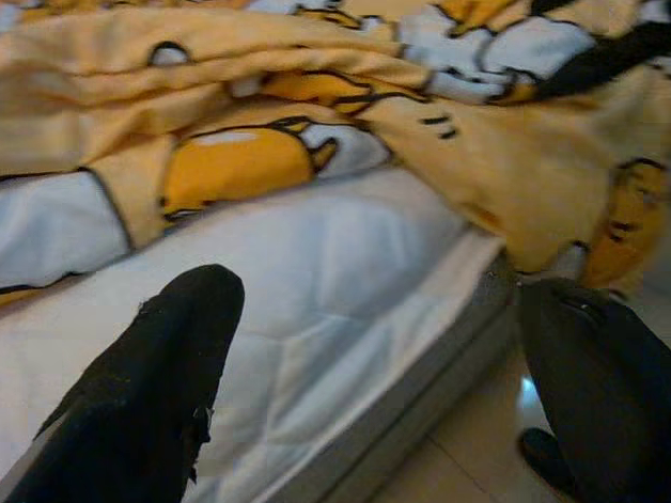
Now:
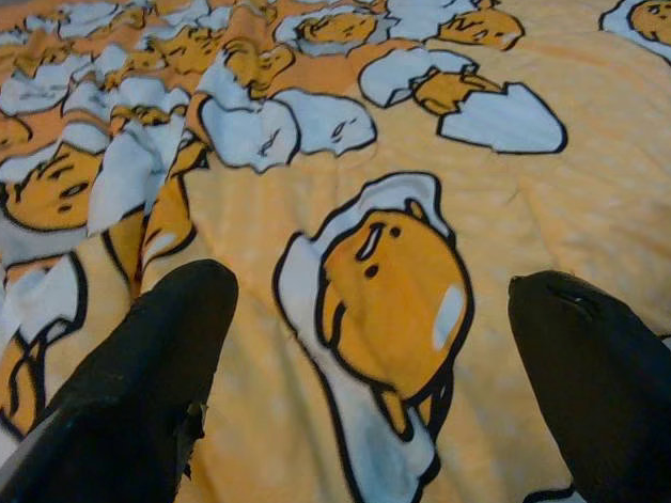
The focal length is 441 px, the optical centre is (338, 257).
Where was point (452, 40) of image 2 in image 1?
out of view
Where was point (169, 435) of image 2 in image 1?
on the gripper
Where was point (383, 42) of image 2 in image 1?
out of view
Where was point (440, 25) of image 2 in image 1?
out of view
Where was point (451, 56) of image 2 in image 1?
out of view
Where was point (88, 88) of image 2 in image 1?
out of view
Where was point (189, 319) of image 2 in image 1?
on the gripper
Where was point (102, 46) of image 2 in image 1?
out of view
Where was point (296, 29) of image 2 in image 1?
out of view
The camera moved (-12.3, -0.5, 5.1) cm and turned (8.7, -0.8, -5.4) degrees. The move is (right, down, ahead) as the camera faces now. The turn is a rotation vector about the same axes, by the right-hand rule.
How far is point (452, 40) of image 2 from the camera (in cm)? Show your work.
Same point in image 1: out of view, so can't triangulate
Depth ≈ 56.0 cm
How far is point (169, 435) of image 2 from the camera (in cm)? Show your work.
Same point in image 1: it moves with the camera, so can't triangulate
Depth ≈ 6.8 cm
